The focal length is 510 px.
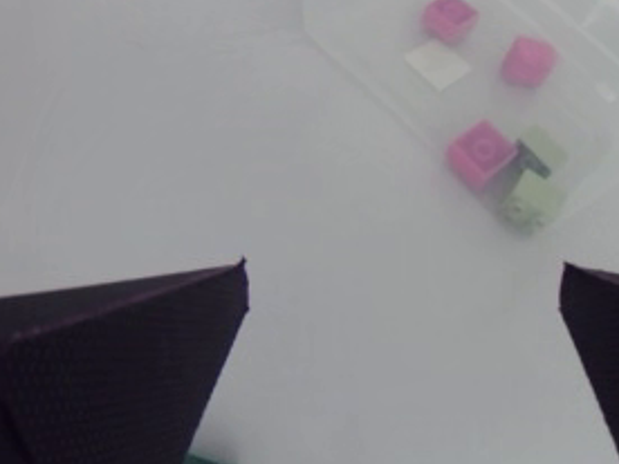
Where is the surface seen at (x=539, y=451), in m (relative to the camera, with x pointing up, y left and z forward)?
(-0.128, -0.119, 0.245)

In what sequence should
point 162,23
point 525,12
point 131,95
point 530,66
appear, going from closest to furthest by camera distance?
point 525,12
point 530,66
point 131,95
point 162,23

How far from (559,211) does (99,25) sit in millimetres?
349

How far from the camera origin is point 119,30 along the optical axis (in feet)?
1.139

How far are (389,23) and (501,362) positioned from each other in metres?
0.203

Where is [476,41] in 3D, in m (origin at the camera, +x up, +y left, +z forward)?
(0.089, -0.077, 0.217)

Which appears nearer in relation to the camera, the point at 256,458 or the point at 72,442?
the point at 72,442

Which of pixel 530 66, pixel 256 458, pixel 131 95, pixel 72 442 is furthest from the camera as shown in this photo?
pixel 131 95

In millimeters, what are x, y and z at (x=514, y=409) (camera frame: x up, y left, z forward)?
(-102, -108, 256)

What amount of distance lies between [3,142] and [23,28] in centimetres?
11.1

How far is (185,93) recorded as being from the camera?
32.7 centimetres

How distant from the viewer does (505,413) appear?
0.255 meters

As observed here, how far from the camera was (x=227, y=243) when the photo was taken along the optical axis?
0.942ft

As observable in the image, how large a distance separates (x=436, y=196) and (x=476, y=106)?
72 mm

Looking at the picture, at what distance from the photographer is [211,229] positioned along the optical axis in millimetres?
289

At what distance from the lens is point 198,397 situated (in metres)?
0.090

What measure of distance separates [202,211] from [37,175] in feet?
0.378

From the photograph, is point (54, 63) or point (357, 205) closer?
point (357, 205)

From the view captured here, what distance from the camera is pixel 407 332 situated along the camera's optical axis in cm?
27.3

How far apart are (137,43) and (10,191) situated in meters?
0.141

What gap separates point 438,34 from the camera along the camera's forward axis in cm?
23.7

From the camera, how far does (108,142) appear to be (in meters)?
0.307

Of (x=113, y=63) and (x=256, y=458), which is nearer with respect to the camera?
(x=256, y=458)
